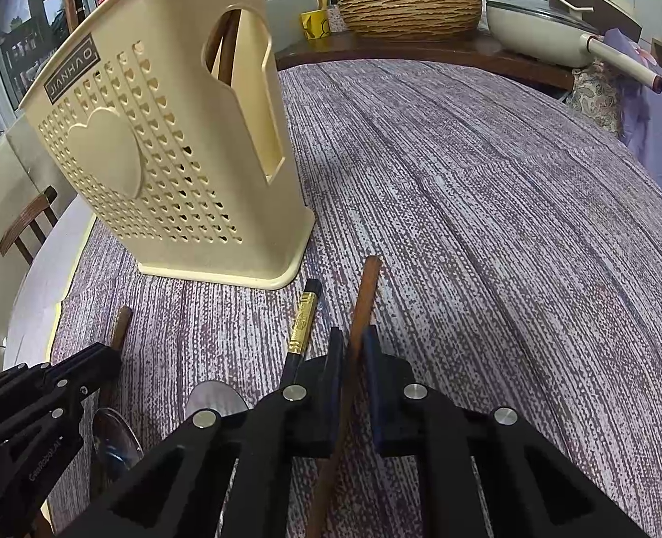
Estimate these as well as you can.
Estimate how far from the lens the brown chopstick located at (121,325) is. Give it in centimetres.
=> Somewhere near 15.5 centimetres.
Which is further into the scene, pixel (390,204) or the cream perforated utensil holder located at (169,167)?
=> Pixel (390,204), I'd say.
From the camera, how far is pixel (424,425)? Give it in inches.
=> 2.5 inches, roughly.
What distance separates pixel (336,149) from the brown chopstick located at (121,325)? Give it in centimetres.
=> roughly 21.1 centimetres
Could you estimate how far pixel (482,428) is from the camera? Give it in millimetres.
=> It's roughly 62 millimetres from the lens.
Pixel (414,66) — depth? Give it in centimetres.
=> That's 36.9 centimetres.
